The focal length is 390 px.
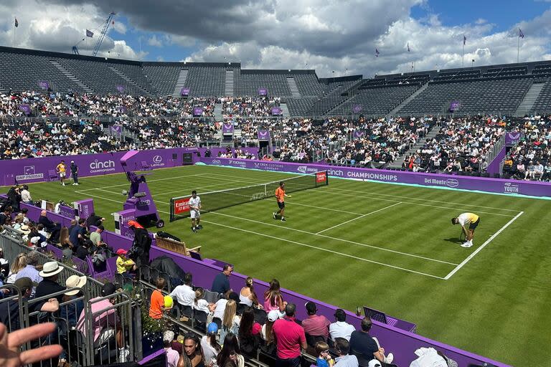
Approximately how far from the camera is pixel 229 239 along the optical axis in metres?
18.1

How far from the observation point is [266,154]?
56.2m

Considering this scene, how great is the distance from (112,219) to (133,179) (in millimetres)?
2975

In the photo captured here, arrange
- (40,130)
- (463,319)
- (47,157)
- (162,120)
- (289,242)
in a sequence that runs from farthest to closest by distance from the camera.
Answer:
(162,120) > (40,130) > (47,157) > (289,242) > (463,319)

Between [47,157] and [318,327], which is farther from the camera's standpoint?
[47,157]

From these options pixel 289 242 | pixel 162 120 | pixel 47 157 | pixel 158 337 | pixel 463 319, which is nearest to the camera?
pixel 158 337

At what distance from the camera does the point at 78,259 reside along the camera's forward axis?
12.8 metres

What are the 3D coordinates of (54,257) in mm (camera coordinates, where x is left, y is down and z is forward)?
(7051, 2373, 12570)

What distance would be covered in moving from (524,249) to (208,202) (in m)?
17.2

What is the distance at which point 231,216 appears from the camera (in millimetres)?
22641

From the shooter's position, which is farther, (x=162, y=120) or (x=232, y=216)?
(x=162, y=120)

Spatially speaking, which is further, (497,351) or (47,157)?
(47,157)

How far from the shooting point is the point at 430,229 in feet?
63.9

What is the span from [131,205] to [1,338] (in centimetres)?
1921

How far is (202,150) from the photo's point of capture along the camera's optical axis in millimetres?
52875

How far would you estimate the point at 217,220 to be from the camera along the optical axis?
2188 cm

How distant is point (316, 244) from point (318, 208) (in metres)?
7.37

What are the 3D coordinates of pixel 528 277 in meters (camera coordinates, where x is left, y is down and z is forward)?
(-8.68, 3.24, 13.49)

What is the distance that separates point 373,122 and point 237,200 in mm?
36225

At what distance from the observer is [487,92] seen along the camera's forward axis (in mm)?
57000

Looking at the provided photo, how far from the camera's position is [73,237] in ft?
48.6

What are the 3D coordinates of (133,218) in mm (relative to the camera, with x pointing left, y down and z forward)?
(6997, 1754, 19422)

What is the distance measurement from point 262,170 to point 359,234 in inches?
1024
